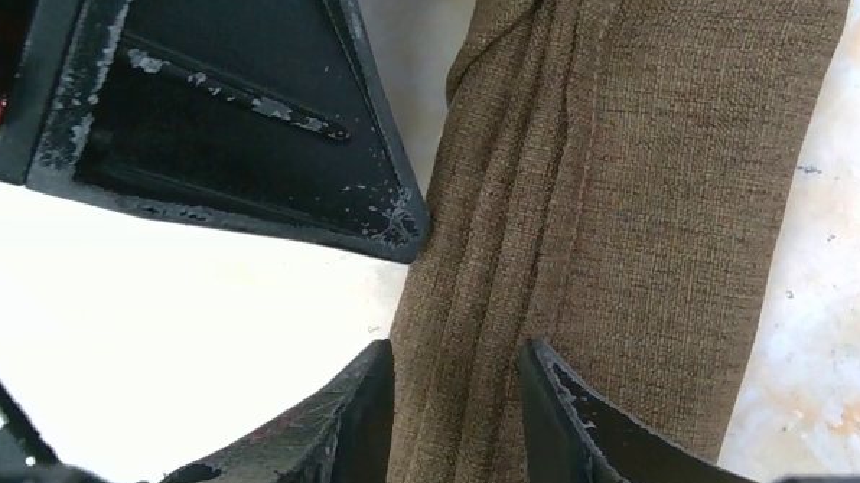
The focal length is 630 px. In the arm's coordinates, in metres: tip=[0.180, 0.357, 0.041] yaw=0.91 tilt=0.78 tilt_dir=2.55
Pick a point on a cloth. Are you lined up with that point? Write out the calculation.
Cloth: pixel (637, 75)
Going straight down, the gripper lands at: (459, 345)
Gap right in the picture ≈ 0.043 m
Gap up in the picture ≈ 0.067 m
Picture right, in the arm's axes = (cos(yaw), sin(yaw)) = (cos(0.91), sin(0.91)) = (0.614, 0.790)
Picture up, in the arm's axes = (-sin(yaw), cos(yaw)) = (-0.790, 0.614)
Move = gap right × picture right + gap up × picture up = 0.043 × (0.614, 0.790) + 0.067 × (-0.790, 0.614) = (-0.027, 0.075) m
Target = tip + move = (0.180, 0.357) + (-0.027, 0.075) = (0.153, 0.432) m
Distance to move = √((-0.027)² + 0.075²) = 0.080 m
Lined up (within 0.02 m)? 0.080 ≥ 0.02, so no
